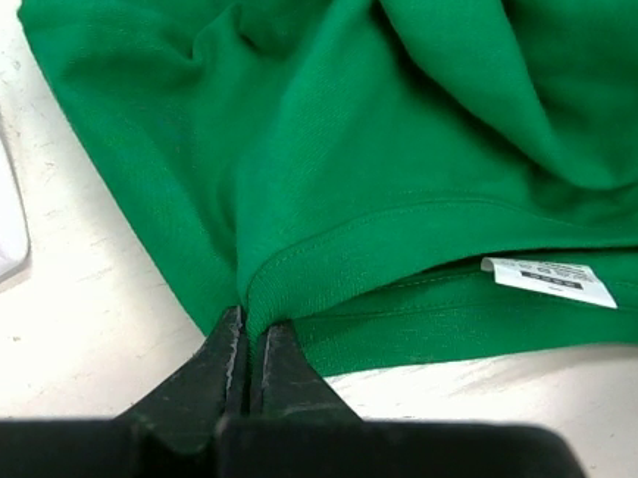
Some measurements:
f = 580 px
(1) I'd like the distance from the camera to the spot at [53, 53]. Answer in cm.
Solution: 18.3 cm
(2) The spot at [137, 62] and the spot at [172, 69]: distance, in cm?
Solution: 1.2 cm
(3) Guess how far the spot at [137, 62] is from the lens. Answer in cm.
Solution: 18.7 cm
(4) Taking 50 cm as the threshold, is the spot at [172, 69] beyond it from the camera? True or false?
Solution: False
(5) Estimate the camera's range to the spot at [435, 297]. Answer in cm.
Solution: 19.8 cm
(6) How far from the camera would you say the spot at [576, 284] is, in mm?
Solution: 185 mm
